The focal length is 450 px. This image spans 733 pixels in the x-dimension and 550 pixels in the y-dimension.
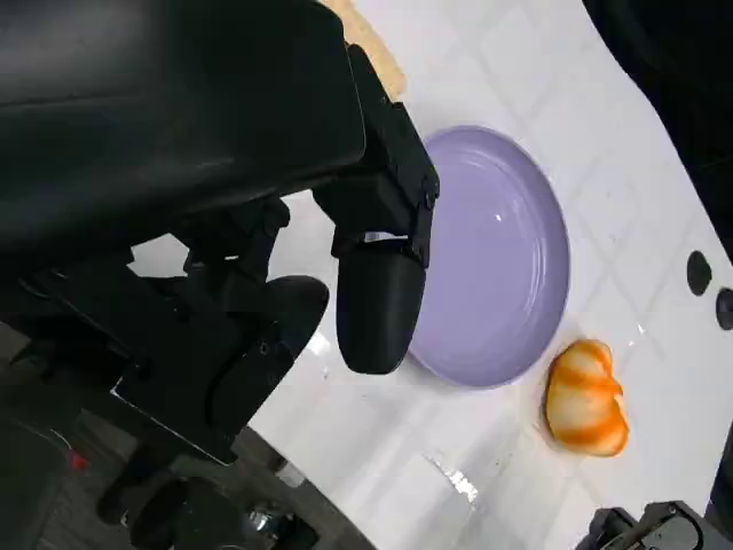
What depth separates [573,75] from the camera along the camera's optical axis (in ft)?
1.473

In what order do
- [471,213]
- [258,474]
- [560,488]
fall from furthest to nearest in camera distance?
[258,474] > [560,488] > [471,213]

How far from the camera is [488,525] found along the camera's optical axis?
1.192 ft

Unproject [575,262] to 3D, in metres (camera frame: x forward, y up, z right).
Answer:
(0.436, 0.014, 0.197)

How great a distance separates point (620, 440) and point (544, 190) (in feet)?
0.734

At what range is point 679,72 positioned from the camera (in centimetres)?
69.3

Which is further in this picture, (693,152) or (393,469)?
(693,152)

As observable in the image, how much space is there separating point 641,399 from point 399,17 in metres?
0.453

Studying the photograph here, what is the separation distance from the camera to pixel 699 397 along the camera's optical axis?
549mm

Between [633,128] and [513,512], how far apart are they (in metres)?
0.424

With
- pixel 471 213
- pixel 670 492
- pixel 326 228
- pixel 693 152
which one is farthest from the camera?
pixel 693 152

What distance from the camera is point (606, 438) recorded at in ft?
1.238

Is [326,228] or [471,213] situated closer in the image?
[326,228]

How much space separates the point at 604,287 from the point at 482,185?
191 mm

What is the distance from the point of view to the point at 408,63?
34.3cm

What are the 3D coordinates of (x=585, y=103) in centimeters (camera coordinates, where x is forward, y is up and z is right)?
(45.7, 17.8, 21.8)

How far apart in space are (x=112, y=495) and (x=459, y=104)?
0.961m

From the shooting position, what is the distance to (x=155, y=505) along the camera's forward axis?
2.134 feet

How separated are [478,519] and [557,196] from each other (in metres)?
0.292

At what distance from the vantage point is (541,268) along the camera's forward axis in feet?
1.292

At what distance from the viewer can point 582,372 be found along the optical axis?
391 mm

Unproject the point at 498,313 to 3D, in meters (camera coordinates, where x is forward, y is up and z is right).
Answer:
(0.373, -0.030, 0.104)

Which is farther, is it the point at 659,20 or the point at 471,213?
the point at 659,20
